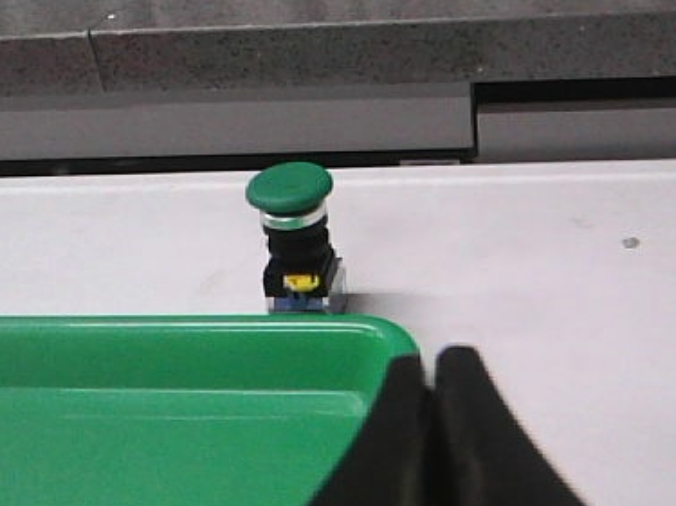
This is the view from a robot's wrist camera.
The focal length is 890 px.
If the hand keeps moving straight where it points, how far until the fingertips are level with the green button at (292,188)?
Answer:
259 millimetres
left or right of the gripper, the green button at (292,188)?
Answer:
left
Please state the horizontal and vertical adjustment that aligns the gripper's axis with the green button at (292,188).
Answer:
62 millimetres left and 68 millimetres down
